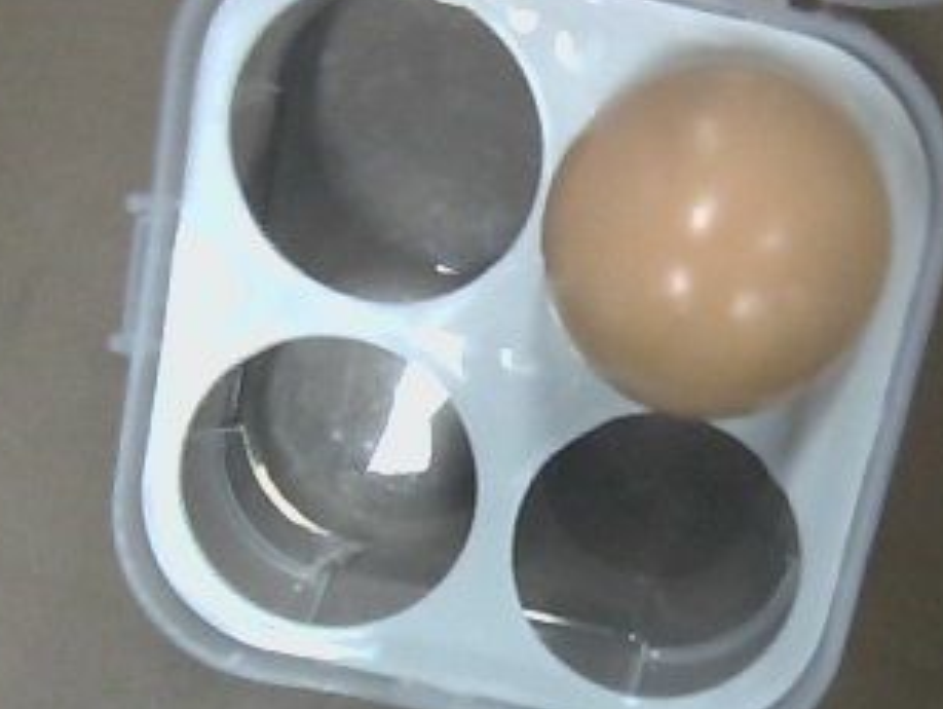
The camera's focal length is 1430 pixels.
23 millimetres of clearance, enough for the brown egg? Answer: no
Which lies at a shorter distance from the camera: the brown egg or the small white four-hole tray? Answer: the brown egg
